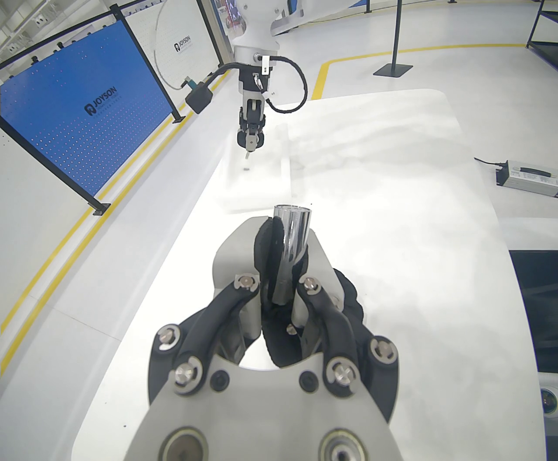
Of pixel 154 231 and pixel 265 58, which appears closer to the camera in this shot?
pixel 265 58

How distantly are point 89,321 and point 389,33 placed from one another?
4.434m

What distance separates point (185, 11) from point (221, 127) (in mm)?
1894

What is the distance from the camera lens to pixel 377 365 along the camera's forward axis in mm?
66

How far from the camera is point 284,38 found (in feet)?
12.357

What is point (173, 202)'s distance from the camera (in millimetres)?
1641

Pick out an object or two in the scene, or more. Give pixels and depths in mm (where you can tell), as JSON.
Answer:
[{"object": "grey power brick", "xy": [528, 177]}, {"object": "chrome cylinder", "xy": [292, 228], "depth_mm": 100}]

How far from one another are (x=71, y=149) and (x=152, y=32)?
5.454 feet

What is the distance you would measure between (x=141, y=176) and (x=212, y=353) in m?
2.420

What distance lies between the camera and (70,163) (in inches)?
63.38

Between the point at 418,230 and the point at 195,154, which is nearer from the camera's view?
the point at 418,230

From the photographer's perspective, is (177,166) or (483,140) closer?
(483,140)

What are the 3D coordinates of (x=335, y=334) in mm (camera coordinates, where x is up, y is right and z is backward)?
(-34, 23, -70)

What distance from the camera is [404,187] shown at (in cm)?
39.4

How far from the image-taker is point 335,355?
0.210 feet

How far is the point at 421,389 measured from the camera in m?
0.227

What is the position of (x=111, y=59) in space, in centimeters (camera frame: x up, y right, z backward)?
(162.5, -145.1, -178.4)

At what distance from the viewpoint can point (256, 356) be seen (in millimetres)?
295
